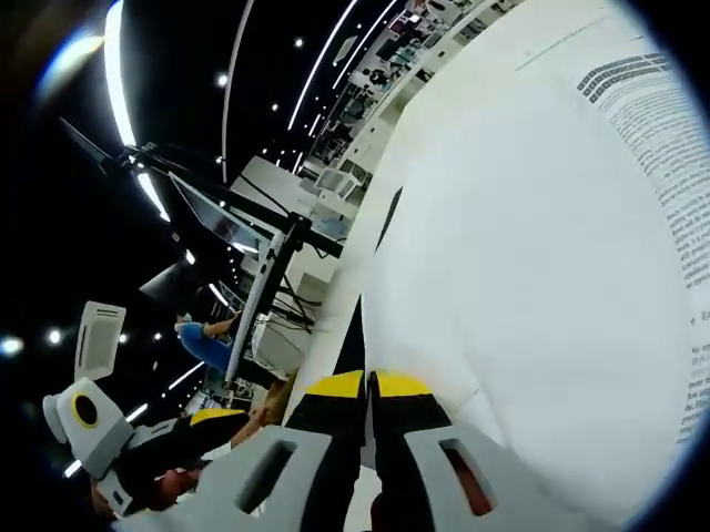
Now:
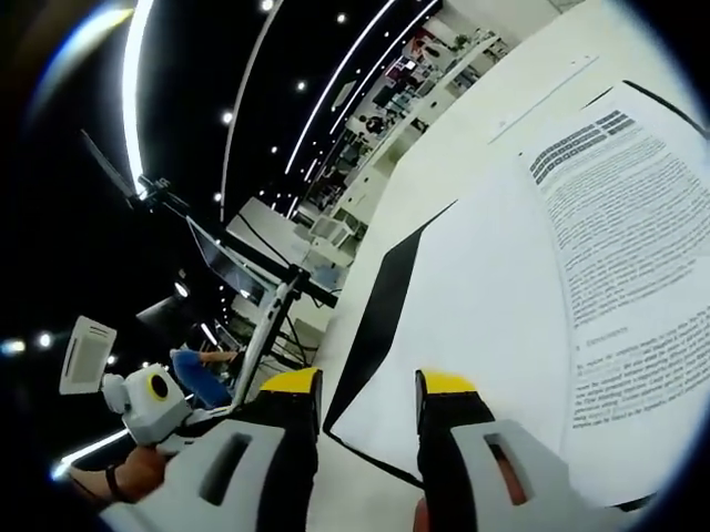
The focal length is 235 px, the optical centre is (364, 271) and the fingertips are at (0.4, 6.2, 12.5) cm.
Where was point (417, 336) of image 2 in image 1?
[441, 284]
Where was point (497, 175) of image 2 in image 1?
[535, 95]
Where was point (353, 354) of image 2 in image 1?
[359, 311]
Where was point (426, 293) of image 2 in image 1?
[448, 234]
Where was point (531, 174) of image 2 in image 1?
[581, 93]
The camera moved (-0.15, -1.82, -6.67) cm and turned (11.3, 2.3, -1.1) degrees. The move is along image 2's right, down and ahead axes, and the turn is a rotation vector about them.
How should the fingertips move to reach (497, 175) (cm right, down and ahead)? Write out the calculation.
In image 1: (535, 95)
Lens distortion: too large to triangulate
Depth by eye ≈ 22.2 cm
Right of the camera ≈ 15.3 cm
Down from the camera ≈ -11.0 cm
From the fingertips = (right, down, depth) - fingertips = (15.3, -11.0, 22.2) - (0.4, 6.2, 12.5) = (14.9, -17.2, 9.7) cm
Between the fingers? no
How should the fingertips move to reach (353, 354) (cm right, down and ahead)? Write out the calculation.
In image 1: (359, 311)
Lens distortion: small
Without the rotation = (359, 311) rotated by (-11.3, -2.3, 1.1) degrees = (348, 361)
Parallax in y = 361 - 354 = 7 px, too small to triangulate
Depth by eye ≈ 32.4 cm
Right of the camera ≈ -1.6 cm
Down from the camera ≈ 12.0 cm
From the fingertips = (right, down, depth) - fingertips = (-1.6, 12.0, 32.4) - (0.4, 6.2, 12.5) = (-2.0, 5.8, 19.9) cm
Between the fingers? no
